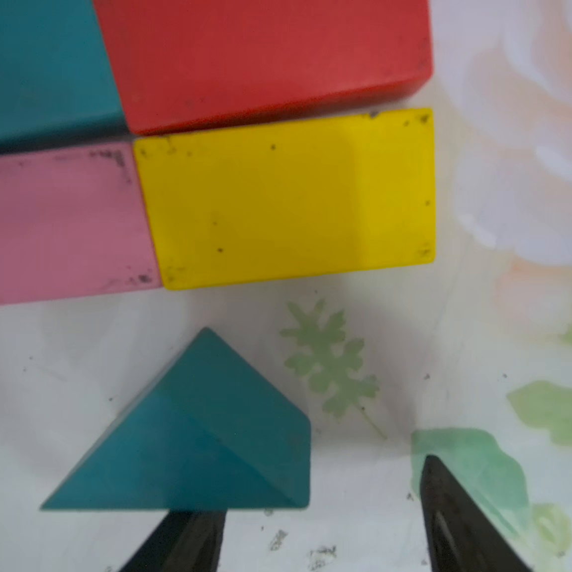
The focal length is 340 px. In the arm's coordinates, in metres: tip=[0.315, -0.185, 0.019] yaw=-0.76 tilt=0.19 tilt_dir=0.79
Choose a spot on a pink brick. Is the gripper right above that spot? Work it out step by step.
Pink brick: at (21, 227)
Going straight down, the gripper lands at: (328, 456)
Gap right in the image: about -0.063 m
Gap up in the image: about 0.067 m
Image right, in the arm's axes = (cos(yaw), sin(yaw)) = (cos(-0.76), sin(-0.76)) = (0.725, -0.689)
Image up, in the arm's axes = (-sin(yaw), cos(yaw)) = (0.689, 0.725)
Move = gap right * image right + gap up * image up = -0.063 * (0.725, -0.689) + 0.067 * (0.689, 0.725) = (0.000, 0.092) m
Goal = tip + move = (0.315, -0.185) + (0.000, 0.092) = (0.315, -0.093) m
Distance to move = sqrt(0.000^2 + 0.092^2) = 0.092 m
Lined up (within 0.02 m)? 0.092 >= 0.02, so no
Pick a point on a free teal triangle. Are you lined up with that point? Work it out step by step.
Free teal triangle: at (210, 442)
Going straight down, the gripper lands at: (328, 456)
Gap right in the image: about -0.024 m
Gap up in the image: about 0.028 m
Image right, in the arm's axes = (cos(yaw), sin(yaw)) = (cos(-0.76), sin(-0.76)) = (0.725, -0.689)
Image up, in the arm's axes = (-sin(yaw), cos(yaw)) = (0.689, 0.725)
Move = gap right * image right + gap up * image up = -0.024 * (0.725, -0.689) + 0.028 * (0.689, 0.725) = (0.002, 0.037) m
Goal = tip + move = (0.315, -0.185) + (0.002, 0.037) = (0.317, -0.148) m
Distance to move = sqrt(0.002^2 + 0.037^2) = 0.037 m
Lined up (within 0.02 m)? 0.037 >= 0.02, so no
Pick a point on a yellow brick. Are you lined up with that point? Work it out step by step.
Yellow brick: at (303, 197)
Going straight down, the gripper lands at: (328, 456)
Gap right in the image: about -0.005 m
Gap up in the image: about 0.072 m
Image right, in the arm's axes = (cos(yaw), sin(yaw)) = (cos(-0.76), sin(-0.76)) = (0.725, -0.689)
Image up, in the arm's axes = (-sin(yaw), cos(yaw)) = (0.689, 0.725)
Move = gap right * image right + gap up * image up = -0.005 * (0.725, -0.689) + 0.072 * (0.689, 0.725) = (0.046, 0.056) m
Goal = tip + move = (0.315, -0.185) + (0.046, 0.056) = (0.361, -0.129) m
Distance to move = sqrt(0.046^2 + 0.056^2) = 0.072 m
Lined up (within 0.02 m)? 0.072 >= 0.02, so no
